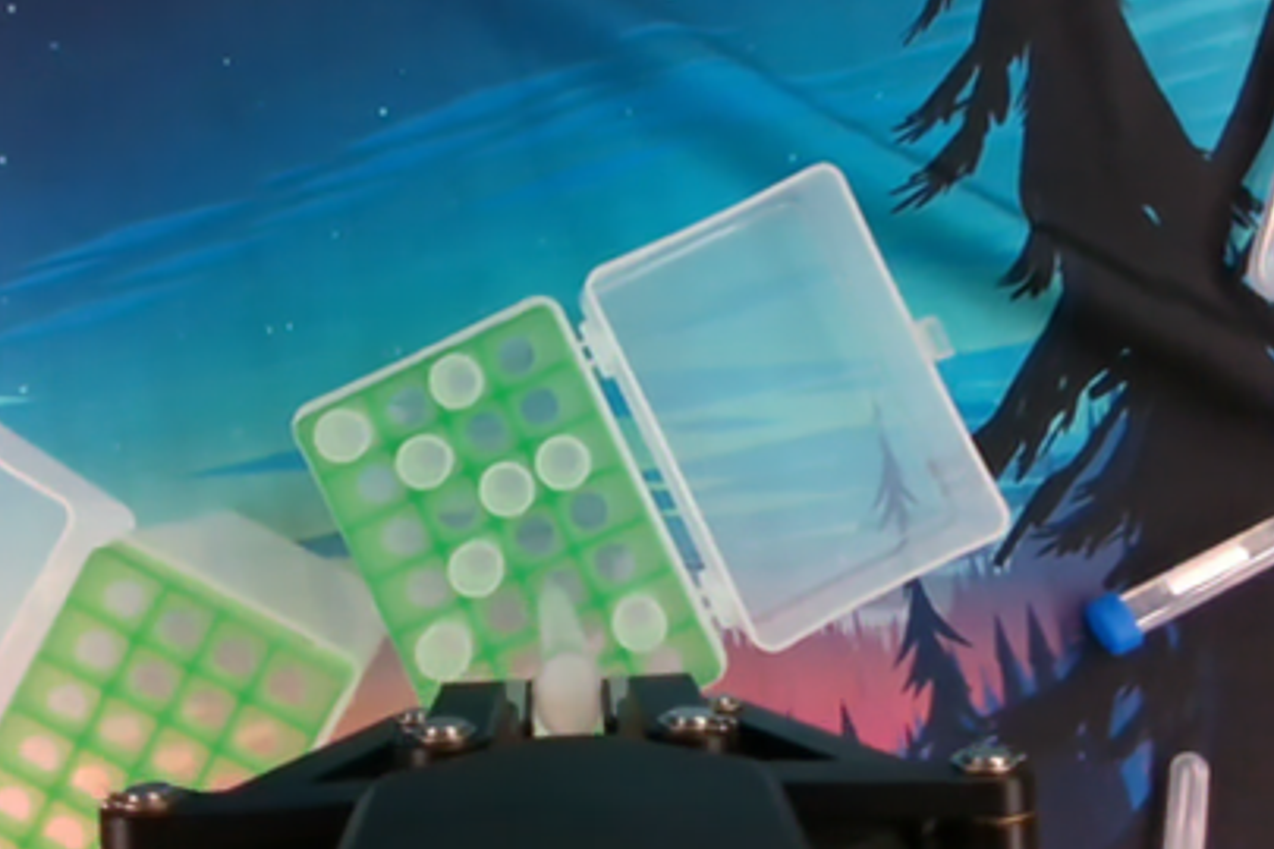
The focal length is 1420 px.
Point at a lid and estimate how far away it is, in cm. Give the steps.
Pixel: (753, 341)
Edges: (697, 224), (878, 594)
Span in pixels = sqrt((878 - 697)^2 + (594 - 224)^2) = 412 px
Actual span ≈ 15.8 cm
Distance = focal length * actual span / span in pixels = 1420 * 15.8 / 412 = 54.5 cm
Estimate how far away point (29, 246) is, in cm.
55.0
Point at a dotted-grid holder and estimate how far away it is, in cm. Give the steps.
Pixel: (467, 454)
Edges: (378, 605), (639, 481)
Span in pixels = sqrt((639 - 378)^2 + (605 - 481)^2) = 289 px
Actual span ≈ 8.5 cm
Distance = focal length * actual span / span in pixels = 1420 * 8.5 / 289 = 41.8 cm
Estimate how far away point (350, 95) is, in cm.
55.1
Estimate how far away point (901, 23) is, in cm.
55.0
